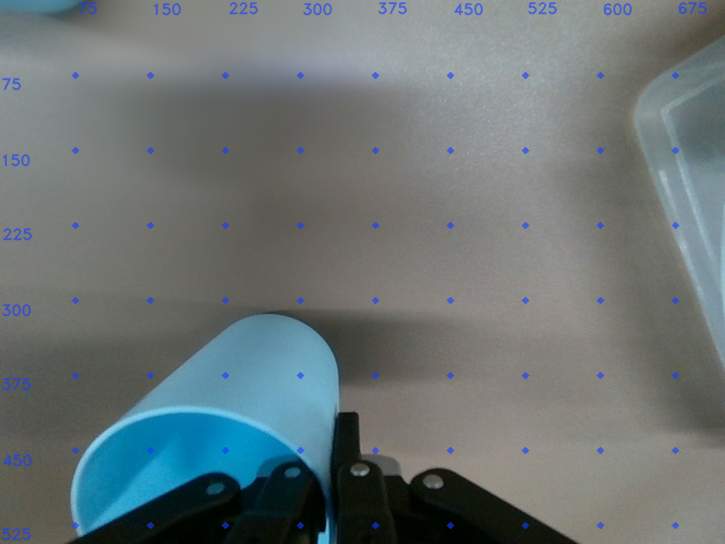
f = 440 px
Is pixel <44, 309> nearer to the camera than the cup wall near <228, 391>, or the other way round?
The cup wall near <228, 391>
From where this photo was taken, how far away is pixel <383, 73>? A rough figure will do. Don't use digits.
Sixteen centimetres
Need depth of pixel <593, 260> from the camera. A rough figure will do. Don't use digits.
Eighteen centimetres
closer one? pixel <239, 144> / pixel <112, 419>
Pixel <239, 144>
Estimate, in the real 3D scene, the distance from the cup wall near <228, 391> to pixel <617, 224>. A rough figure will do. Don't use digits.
Sixteen centimetres
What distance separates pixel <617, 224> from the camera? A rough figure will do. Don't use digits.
Eighteen centimetres
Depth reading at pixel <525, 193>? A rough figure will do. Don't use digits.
Seventeen centimetres
